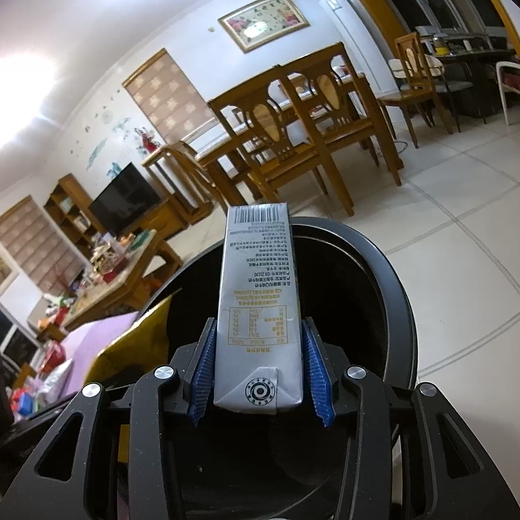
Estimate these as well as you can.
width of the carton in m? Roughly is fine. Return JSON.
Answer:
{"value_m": 0.04}
